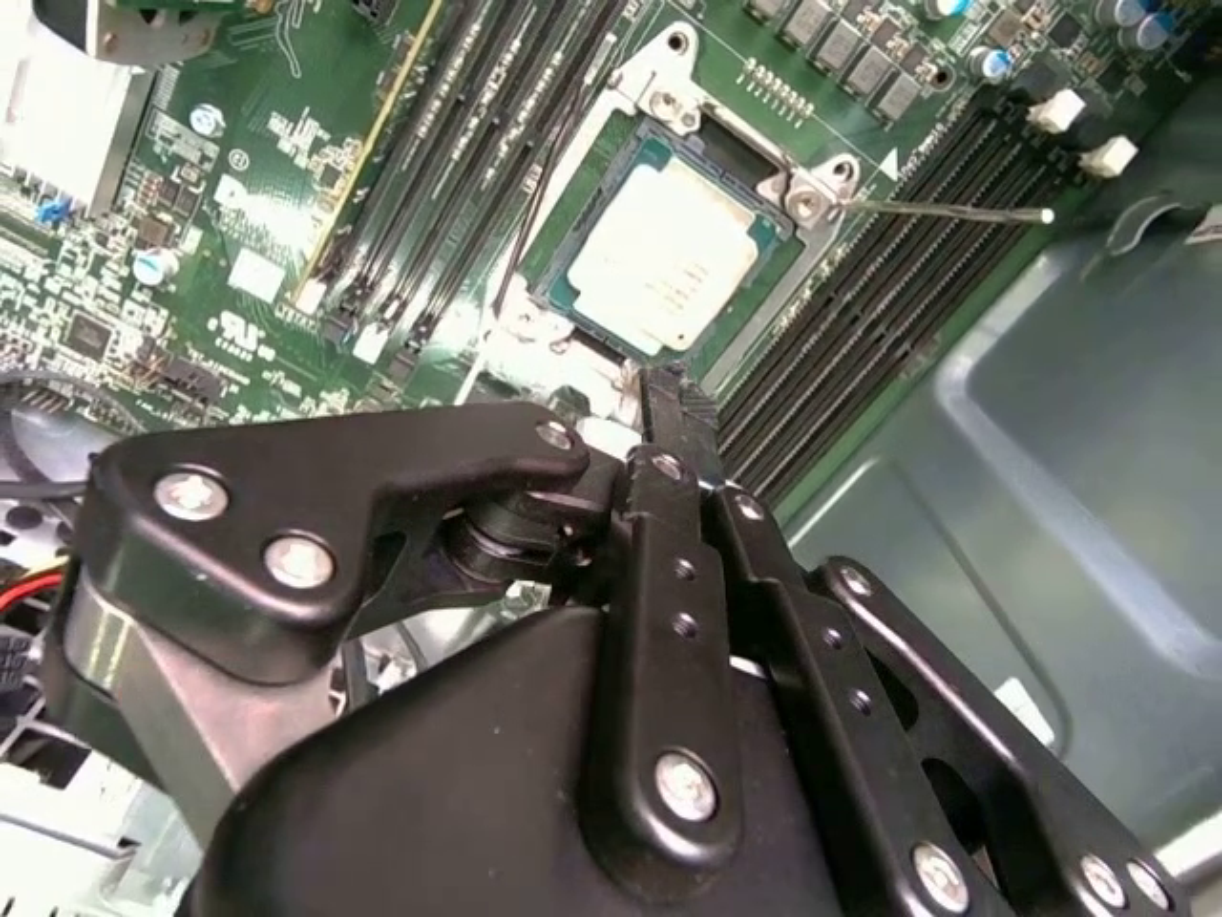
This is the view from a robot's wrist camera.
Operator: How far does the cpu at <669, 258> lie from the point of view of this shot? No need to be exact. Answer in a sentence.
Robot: The cpu at <669, 258> lies at roughly 0.21 metres from the camera.
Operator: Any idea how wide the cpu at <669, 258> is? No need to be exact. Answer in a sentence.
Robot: The cpu at <669, 258> is approximately 0.04 metres in width.
